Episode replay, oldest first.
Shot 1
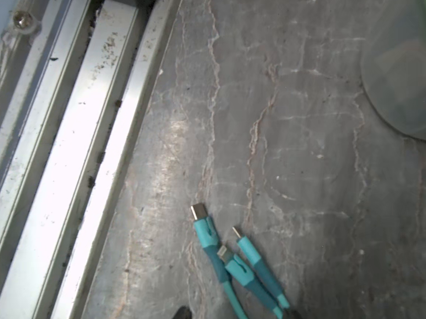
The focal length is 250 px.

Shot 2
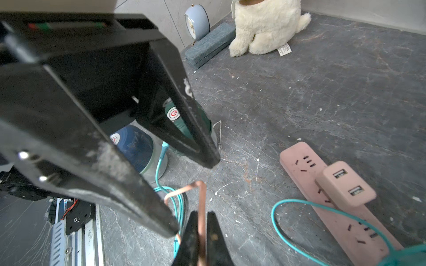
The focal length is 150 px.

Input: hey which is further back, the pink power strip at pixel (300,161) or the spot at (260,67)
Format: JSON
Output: {"value": "spot at (260,67)"}
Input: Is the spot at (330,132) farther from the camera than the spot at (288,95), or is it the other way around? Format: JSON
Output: {"value": "spot at (288,95)"}
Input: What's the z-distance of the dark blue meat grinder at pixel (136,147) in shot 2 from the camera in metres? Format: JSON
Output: {"value_m": 0.250}
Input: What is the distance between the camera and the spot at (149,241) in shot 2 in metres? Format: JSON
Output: {"value_m": 0.268}
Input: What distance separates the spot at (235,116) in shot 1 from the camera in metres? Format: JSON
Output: {"value_m": 0.141}
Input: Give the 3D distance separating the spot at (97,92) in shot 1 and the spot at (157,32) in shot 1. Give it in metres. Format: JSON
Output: {"value_m": 0.048}
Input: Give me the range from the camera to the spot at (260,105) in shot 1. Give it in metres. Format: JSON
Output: {"value_m": 0.140}
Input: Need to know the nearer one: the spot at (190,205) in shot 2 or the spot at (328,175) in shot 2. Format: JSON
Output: {"value": "spot at (328,175) in shot 2"}
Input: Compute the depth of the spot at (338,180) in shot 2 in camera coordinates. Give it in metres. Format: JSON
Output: {"value_m": 0.157}
